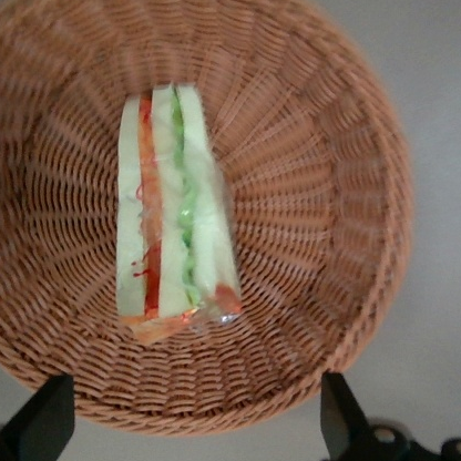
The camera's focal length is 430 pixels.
The sandwich at <175, 215> is roughly 6 cm across.
Between the round reddish-brown basket at <327, 182> and the sandwich at <175, 215>, the greater distance from the camera belongs to the round reddish-brown basket.
Going straight from the sandwich at <175, 215> to the round reddish-brown basket at <327, 182> covers 12 cm.
